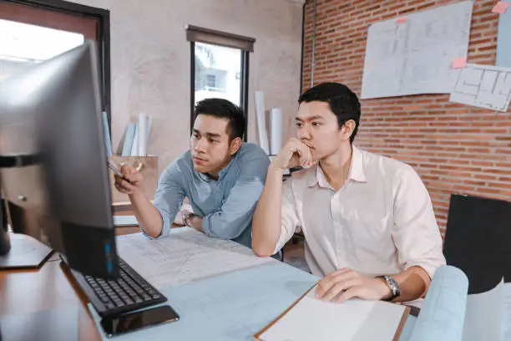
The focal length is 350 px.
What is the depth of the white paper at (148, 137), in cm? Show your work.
Edges: (149, 115), (146, 155)
Actual size ≈ 35.8 cm
Apparent size = √((149 - 146)² + (155 - 115)²) = 40 px
Depth = focal length × actual size / apparent size = 350 × 35.8 / 40 = 313.2 cm
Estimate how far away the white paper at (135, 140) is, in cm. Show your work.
Edges: (135, 124), (135, 156)
Actual size ≈ 27.7 cm
Apparent size = 156 - 124 = 32 px
Depth = focal length × actual size / apparent size = 350 × 27.7 / 32 = 303.0 cm
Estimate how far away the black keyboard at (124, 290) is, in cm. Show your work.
Edges: (70, 269), (166, 301)
Actual size ≈ 22.5 cm
Apparent size = √((166 - 70)² + (301 - 269)²) = 101 px
Depth = focal length × actual size / apparent size = 350 × 22.5 / 101 = 78.0 cm
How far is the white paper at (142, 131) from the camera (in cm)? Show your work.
Edges: (143, 113), (143, 156)
Actual size ≈ 38.0 cm
Apparent size = 156 - 113 = 43 px
Depth = focal length × actual size / apparent size = 350 × 38.0 / 43 = 309.3 cm
